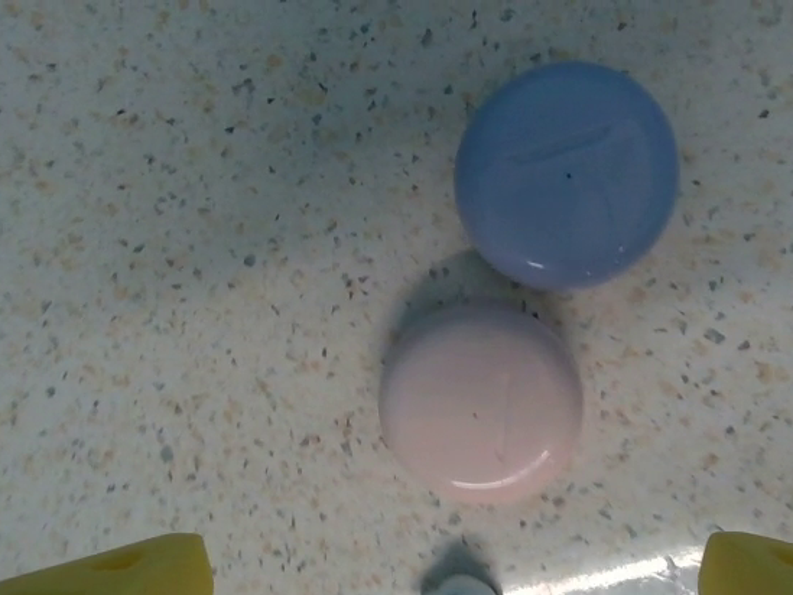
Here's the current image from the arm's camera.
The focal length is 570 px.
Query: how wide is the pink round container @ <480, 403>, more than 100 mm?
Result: No.
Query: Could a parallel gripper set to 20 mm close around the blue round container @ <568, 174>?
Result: No.
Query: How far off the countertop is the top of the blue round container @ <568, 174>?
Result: Its top is 20 mm up.
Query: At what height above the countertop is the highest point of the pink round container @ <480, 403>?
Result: It reaches 16 mm.
